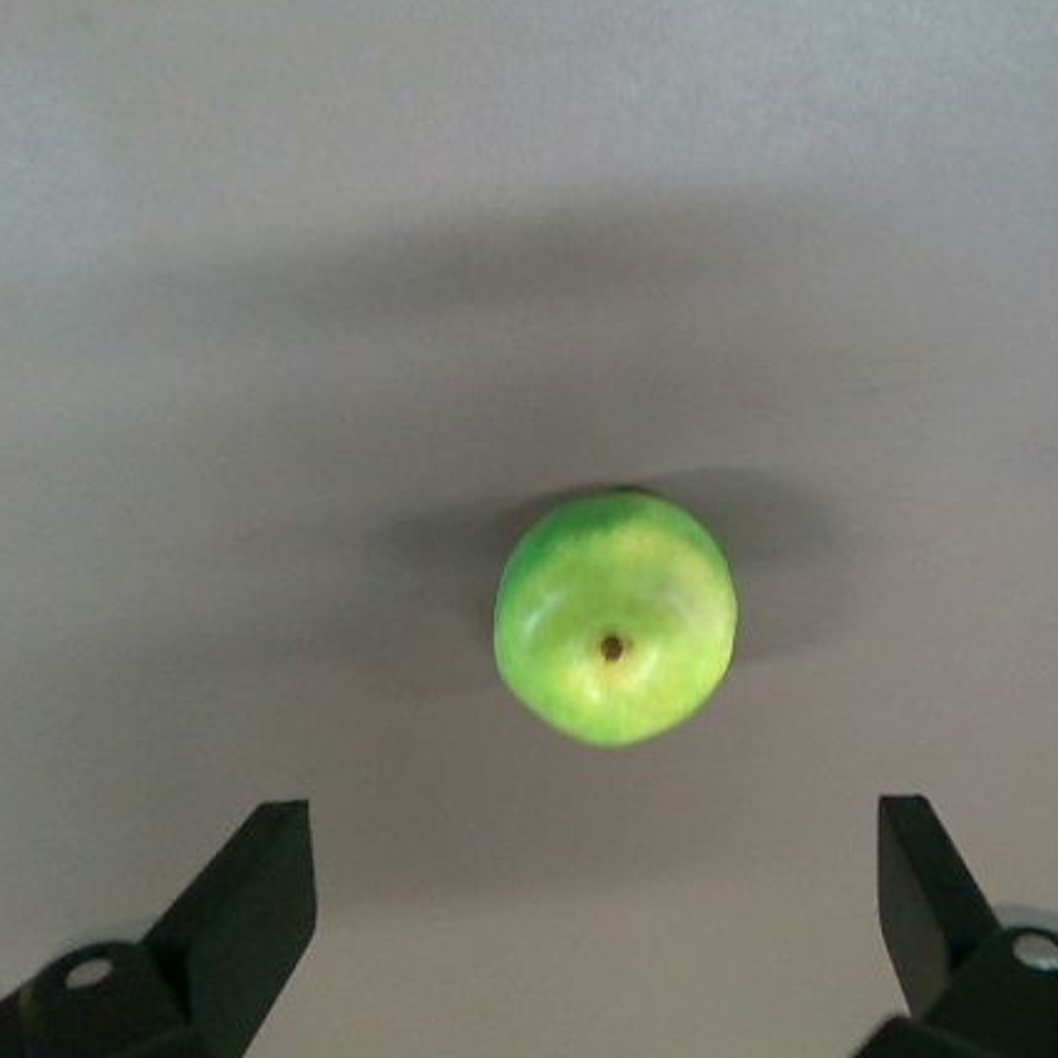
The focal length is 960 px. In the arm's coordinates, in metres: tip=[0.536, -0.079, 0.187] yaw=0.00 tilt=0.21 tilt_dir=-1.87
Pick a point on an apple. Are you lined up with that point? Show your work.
Apple: pixel (617, 592)
Where the gripper would land: (655, 465)
Gap right in the image ≈ -0.009 m
Gap up in the image ≈ -0.022 m
Image right, in the arm's axes = (cos(yaw), sin(yaw)) = (cos(0.00), sin(0.00)) = (1.000, 0.000)
Image up, in the arm's axes = (-sin(yaw), cos(yaw)) = (0.000, 1.000)
Move = gap right · image right + gap up · image up = -0.009 · (1.000, 0.000) + (-0.022) · (0.000, 1.000) = (-0.009, -0.022) m
New position = tip + move = (0.536, -0.079) + (-0.009, -0.022) = (0.527, -0.101) m
Distance to move = √((-0.009)² + (-0.022)²) = 0.024 m
Lined up (within 0.02 m)? 0.024 ≥ 0.02, so no
